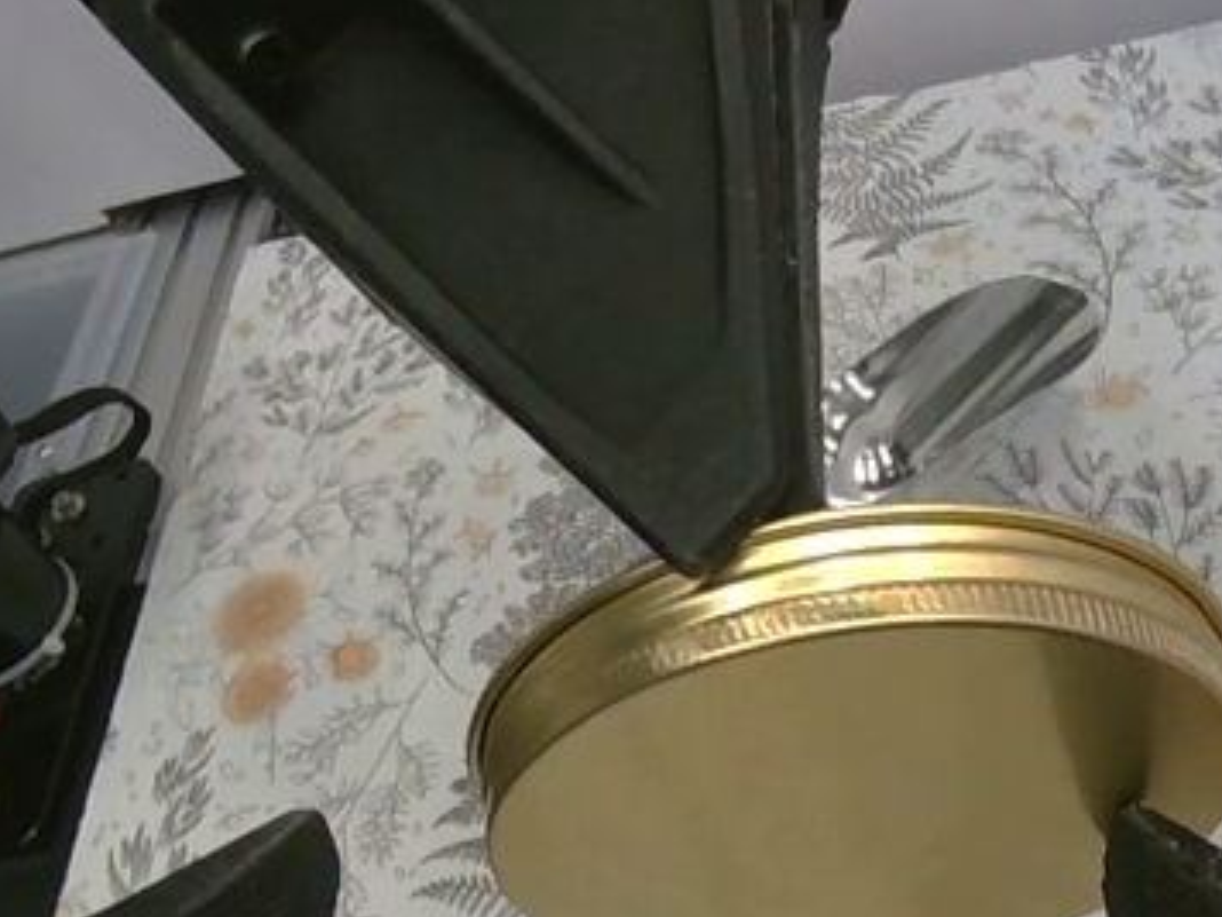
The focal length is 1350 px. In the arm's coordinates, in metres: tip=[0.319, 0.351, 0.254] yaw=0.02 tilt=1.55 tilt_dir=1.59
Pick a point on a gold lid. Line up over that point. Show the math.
Gold lid: pixel (852, 750)
Where the gripper would land: (716, 837)
Error right in the image ≈ 0.017 m
Error up in the image ≈ -0.006 m, ignoring height (the point only appears above the landing spot because of the viewpoint)
Image right, in the arm's axes = (cos(yaw), sin(yaw)) = (cos(0.02), sin(0.02)) = (1.000, 0.020)
Image up, in the arm's axes = (-sin(yaw), cos(yaw)) = (-0.020, 1.000)
Move = error right × image right + error up × image up = 0.017 × (1.000, 0.020) + (-0.006) × (-0.020, 1.000) = (0.017, -0.006) m
Goal = tip + move = (0.319, 0.351) + (0.017, -0.006) = (0.336, 0.345) m
Length of the move = √(0.017² + (-0.006)²) = 0.018 m
Lined up before moving (within 0.02 m)? 0.018 < 0.02, so yes
